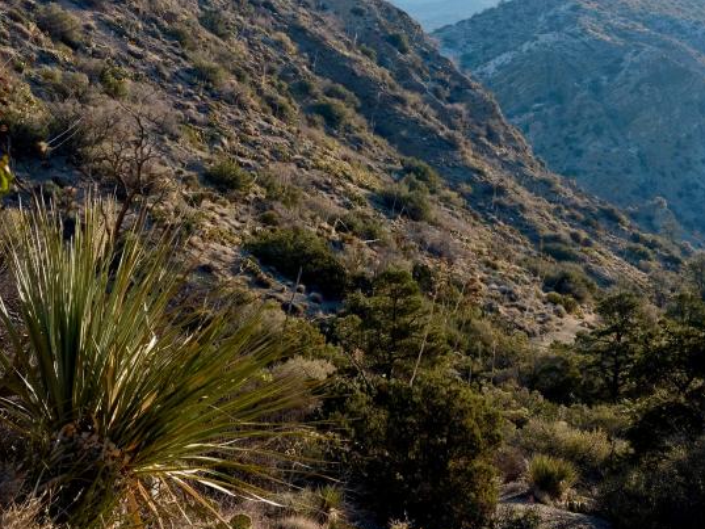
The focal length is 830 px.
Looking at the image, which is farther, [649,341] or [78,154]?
[78,154]

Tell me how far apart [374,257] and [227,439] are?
24.7 meters

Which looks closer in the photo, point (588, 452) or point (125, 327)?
point (125, 327)

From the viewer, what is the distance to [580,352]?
26349 millimetres

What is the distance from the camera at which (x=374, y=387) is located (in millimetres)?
15366

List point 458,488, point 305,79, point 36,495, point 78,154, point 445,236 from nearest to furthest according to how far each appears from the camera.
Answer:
point 36,495
point 458,488
point 78,154
point 445,236
point 305,79

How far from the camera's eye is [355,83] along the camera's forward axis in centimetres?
5356

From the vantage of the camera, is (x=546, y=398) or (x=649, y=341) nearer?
(x=649, y=341)

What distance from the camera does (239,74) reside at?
41.7m

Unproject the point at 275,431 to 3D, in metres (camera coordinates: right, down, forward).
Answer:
(-0.40, 0.89, 4.63)

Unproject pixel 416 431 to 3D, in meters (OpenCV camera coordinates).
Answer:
(1.09, 2.76, 14.03)

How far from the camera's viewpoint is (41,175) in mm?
23601

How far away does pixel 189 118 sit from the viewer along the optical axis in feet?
111

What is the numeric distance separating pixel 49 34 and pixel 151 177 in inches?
1220

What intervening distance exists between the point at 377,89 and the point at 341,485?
43363 mm

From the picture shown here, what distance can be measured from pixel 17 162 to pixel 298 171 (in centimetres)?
1321

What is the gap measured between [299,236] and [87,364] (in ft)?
75.2

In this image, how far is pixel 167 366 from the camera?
14.2 ft

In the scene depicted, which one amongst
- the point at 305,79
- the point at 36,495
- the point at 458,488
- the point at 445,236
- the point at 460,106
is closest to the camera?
the point at 36,495

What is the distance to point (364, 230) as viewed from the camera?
3221 cm

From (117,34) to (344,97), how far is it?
16.1 meters

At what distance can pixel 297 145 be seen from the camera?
37.9m

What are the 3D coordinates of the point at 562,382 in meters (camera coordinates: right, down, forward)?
(6.58, 3.69, 25.73)
